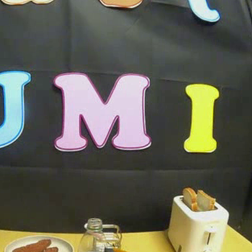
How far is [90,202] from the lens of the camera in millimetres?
898

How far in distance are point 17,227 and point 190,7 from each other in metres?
1.279

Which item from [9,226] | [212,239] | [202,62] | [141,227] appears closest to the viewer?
[212,239]

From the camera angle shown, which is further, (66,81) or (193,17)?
(193,17)

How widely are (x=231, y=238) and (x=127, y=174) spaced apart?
1.565 feet

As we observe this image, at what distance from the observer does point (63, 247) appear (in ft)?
2.283

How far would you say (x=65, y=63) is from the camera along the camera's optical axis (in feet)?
2.959

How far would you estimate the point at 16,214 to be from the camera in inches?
32.51

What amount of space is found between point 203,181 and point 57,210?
0.601 metres

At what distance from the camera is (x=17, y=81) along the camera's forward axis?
0.845m

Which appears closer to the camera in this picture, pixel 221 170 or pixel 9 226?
pixel 9 226

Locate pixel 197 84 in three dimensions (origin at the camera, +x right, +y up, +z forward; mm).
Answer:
(305, 196, 1059)

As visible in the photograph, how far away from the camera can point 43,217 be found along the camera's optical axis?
85.2 centimetres

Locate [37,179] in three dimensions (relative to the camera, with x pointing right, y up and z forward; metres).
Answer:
(-0.299, -0.210, 0.850)

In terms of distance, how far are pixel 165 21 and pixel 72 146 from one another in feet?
2.318

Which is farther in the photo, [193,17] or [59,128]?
[193,17]

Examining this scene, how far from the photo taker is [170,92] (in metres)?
1.016

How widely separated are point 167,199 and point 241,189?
1.337ft

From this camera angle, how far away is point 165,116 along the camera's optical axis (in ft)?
3.289

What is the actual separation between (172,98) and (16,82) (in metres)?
0.584

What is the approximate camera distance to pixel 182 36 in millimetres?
1054

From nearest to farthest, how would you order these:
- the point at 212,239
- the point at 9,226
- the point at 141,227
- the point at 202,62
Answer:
the point at 212,239 → the point at 9,226 → the point at 141,227 → the point at 202,62

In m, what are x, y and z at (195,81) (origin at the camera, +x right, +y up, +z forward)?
(0.294, 0.210, 1.055)
